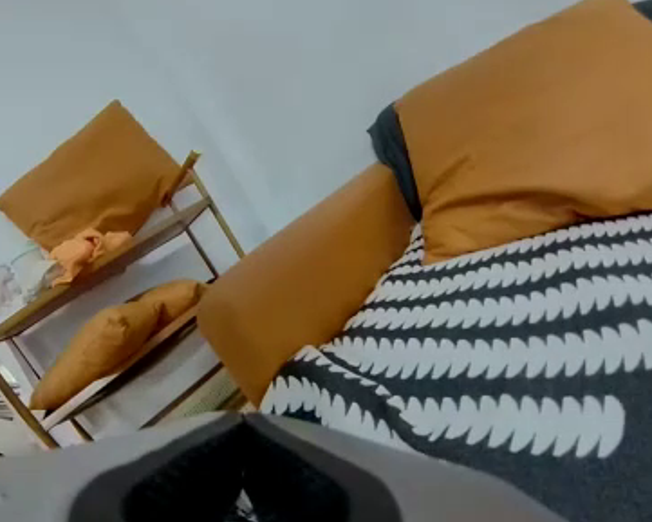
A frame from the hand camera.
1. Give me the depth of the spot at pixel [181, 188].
840 millimeters.
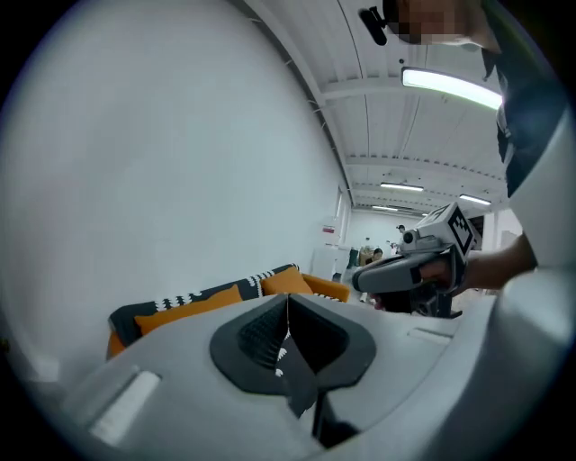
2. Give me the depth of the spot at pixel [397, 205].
4488 millimeters.
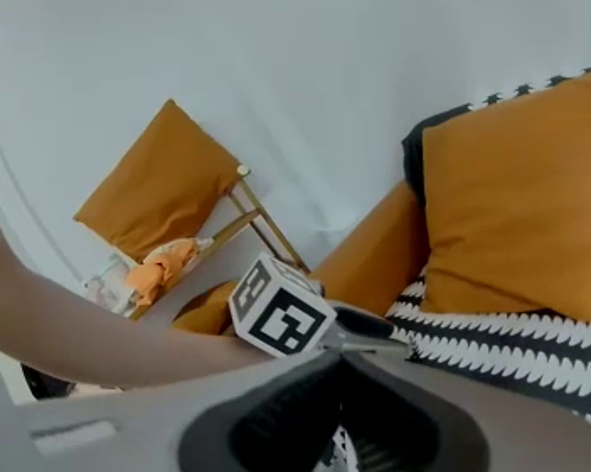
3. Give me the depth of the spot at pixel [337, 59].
624 millimeters.
